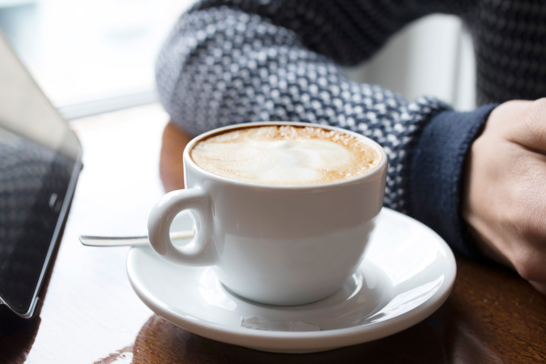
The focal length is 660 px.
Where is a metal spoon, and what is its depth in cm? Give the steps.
Pixel: (127, 239)
Edges: (80, 240), (193, 234)
Span in the image = sqrt((193 - 80)^2 + (240 - 234)^2) = 113 px
True span ≈ 5.7 cm
Distance from the camera = focal length * true span / span in the image = 660 * 5.7 / 113 = 33.3 cm
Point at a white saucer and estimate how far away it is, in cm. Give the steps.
Pixel: (340, 317)
Edges: (149, 306), (452, 281)
Span in the image = sqrt((452 - 149)^2 + (306 - 281)^2) = 304 px
True span ≈ 14.2 cm
Distance from the camera = focal length * true span / span in the image = 660 * 14.2 / 304 = 30.8 cm
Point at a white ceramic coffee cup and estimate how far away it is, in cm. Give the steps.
Pixel: (272, 228)
Edges: (148, 226), (371, 229)
Span in the image = sqrt((371 - 148)^2 + (229 - 226)^2) = 223 px
True span ≈ 10.0 cm
Distance from the camera = focal length * true span / span in the image = 660 * 10.0 / 223 = 29.6 cm
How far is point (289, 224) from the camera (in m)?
0.284
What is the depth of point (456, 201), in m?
0.369
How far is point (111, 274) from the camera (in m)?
0.339
